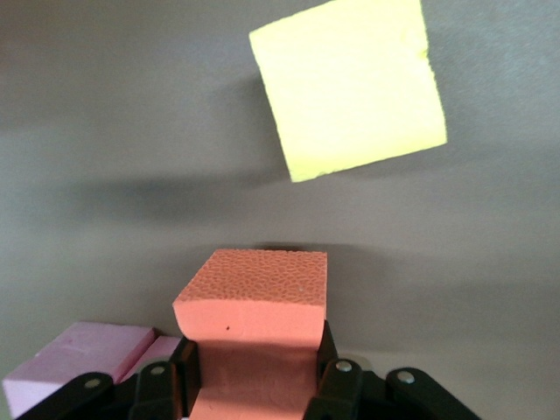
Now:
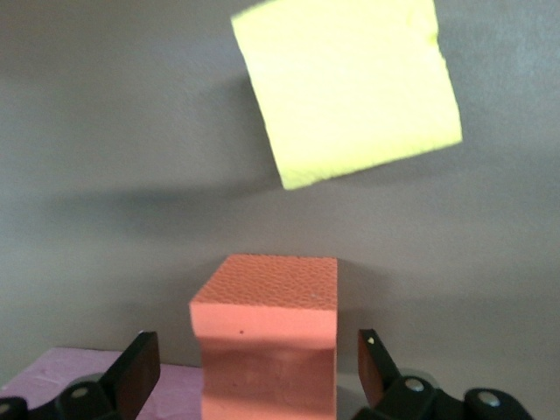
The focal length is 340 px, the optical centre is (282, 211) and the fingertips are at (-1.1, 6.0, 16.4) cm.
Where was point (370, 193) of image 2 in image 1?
[368, 186]
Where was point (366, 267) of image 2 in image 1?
[363, 252]
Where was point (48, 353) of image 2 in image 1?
[73, 326]
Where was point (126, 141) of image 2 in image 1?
[143, 134]
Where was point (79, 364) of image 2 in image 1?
[101, 336]
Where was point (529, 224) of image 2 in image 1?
[512, 215]
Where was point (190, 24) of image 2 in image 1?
[207, 28]
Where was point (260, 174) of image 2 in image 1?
[269, 166]
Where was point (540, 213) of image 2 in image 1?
[522, 206]
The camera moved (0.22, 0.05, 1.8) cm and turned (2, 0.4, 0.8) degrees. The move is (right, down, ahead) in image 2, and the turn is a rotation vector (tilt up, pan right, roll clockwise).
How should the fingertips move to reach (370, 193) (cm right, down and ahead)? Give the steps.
In image 1: (368, 186)
Lens distortion: small
Without the rotation = (368, 186) rotated by (-2, -0.4, -0.8) degrees = (365, 197)
Disparity in x = 365 - 370 = -5 px, too small to triangulate
Estimated depth ~ 17.3 cm
Right of the camera = (x - centre x) * depth / focal length = (370 - 282) * 17.3 / 340 = 4.5 cm
Down from the camera = (y - centre y) * depth / focal length = (193 - 211) * 17.3 / 340 = -0.9 cm
Offset = (right, down, depth) - fingertips = (4.5, -0.9, 17.3) - (-1.1, 6.0, 16.4) = (5.6, -6.9, 0.9) cm
Would the fingertips close on that exact spot? no
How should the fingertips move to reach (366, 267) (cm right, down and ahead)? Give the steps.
In image 1: (363, 252)
Lens distortion: small
Without the rotation = (363, 252) rotated by (-2, -0.4, -0.8) degrees = (362, 263)
Disparity in x = 362 - 366 = -4 px, too small to triangulate
Estimated depth ~ 18.2 cm
Right of the camera = (x - centre x) * depth / focal length = (366 - 282) * 18.2 / 340 = 4.5 cm
Down from the camera = (y - centre y) * depth / focal length = (267 - 211) * 18.2 / 340 = 3.0 cm
Offset = (right, down, depth) - fingertips = (4.5, 3.0, 18.2) - (-1.1, 6.0, 16.4) = (5.6, -3.0, 1.8) cm
Would the fingertips close on that exact spot? no
